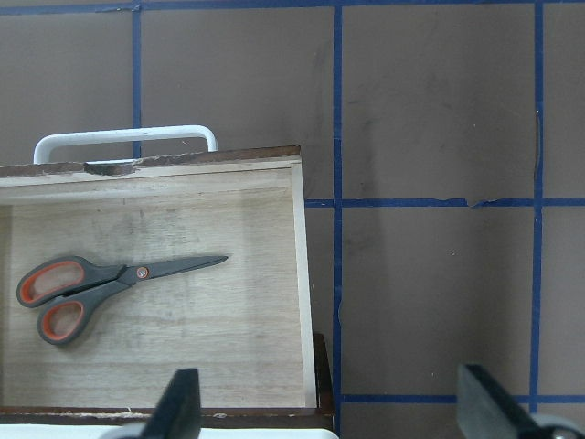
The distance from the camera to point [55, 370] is 39 centimeters.
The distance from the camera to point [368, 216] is 50 centimeters.
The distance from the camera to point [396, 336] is 50 centimeters.
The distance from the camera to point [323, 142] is 50 centimeters.
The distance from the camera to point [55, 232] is 41 centimeters.
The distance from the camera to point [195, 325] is 39 centimeters.
